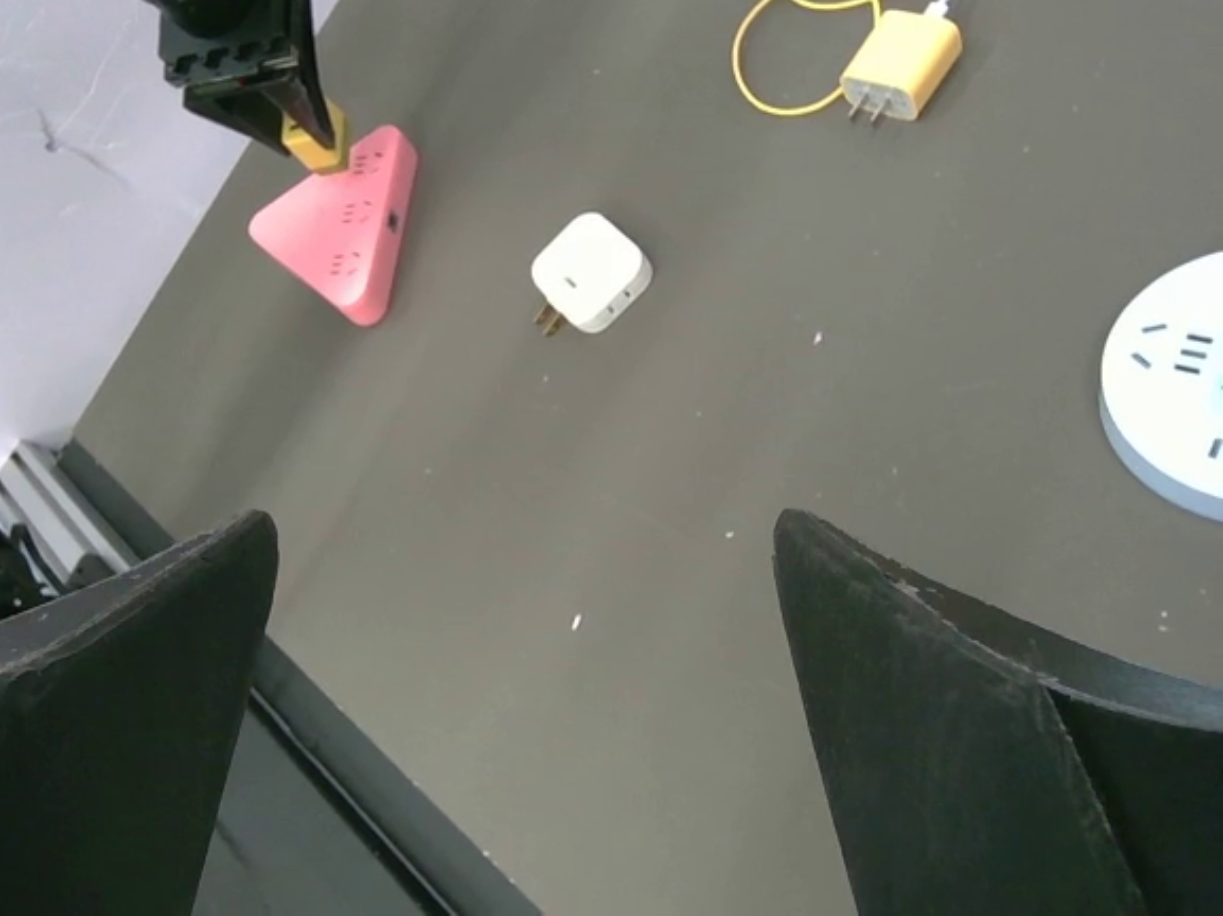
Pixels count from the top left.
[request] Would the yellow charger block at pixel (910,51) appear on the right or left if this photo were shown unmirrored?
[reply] right
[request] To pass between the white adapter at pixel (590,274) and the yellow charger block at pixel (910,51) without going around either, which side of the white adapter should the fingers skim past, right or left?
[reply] right
